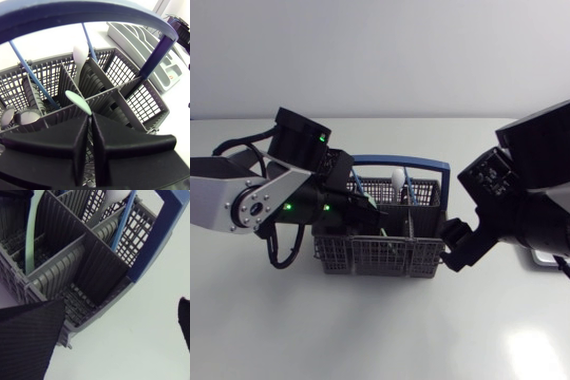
Prompt: Who is nearer to the camera, point (82,260) or point (155,199)?
Response: Point (82,260)

Prompt: From where this photo was taken, how far away is point (110,190)?
Response: 23.3 cm

Prompt: Please report the distance between the lens and point (76,221).
Response: 21.6 cm

Prompt: What distance is there between point (155,199) and point (110,190)?
Response: 22.5 cm

Prompt: Can you tell if point (125,344) is more than 10 cm away from the camera? (yes/no)
Response: Yes

Prompt: depth from camera for point (129,363)
Response: 27.7 cm

Prompt: how far away is point (163,359) from the camera in this shot
Response: 29.0 cm

